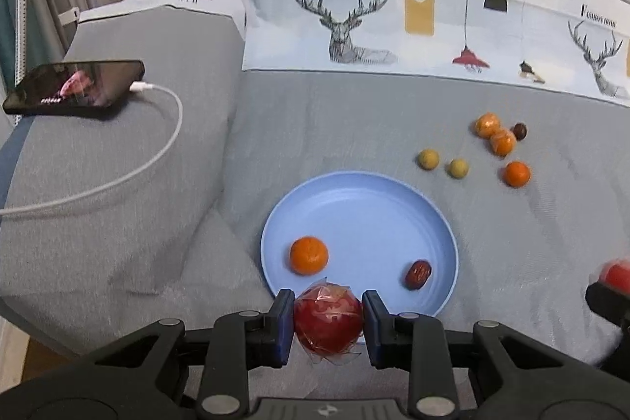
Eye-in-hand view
Would the brown date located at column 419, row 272 be on the right or left hand side of a person looking over the camera's shoulder? right
If the image's left-right axis were reversed, which side of the small orange located at column 307, row 253 would the brown date be on: left or right? left
Is the yellow fruit located at column 429, row 157's center x pixel coordinate less than the small orange located at column 307, row 253's? no
Should the camera pan left to bring the phone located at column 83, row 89 to the centre of the shot? yes
After spinning the image a full circle, would the yellow fruit located at column 429, row 157 lie left or right of centre? right
